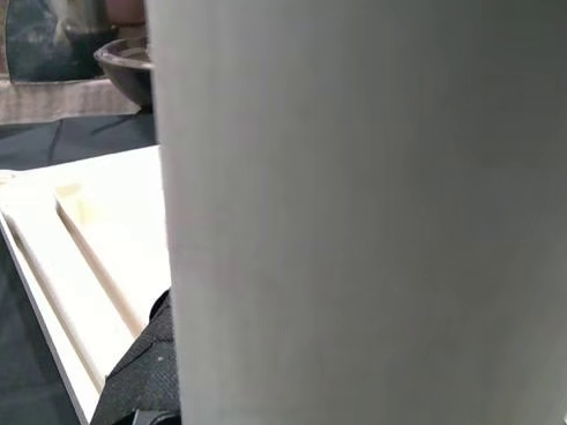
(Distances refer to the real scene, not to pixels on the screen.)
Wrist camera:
### Point <318, 285> and point <45, 372>: distance? No need to be exact. Don't use digits.
ten inches

### I'm trying to tell which is farther from the camera, point <71, 29> or point <318, 285>.
point <71, 29>

### Point <45, 372> is how far from the camera? No need to be exact. Don't use digits.
ten inches

### I want to know how far point <120, 401> is from point <514, 162>. No need to be exact. Don't use digits.
two inches

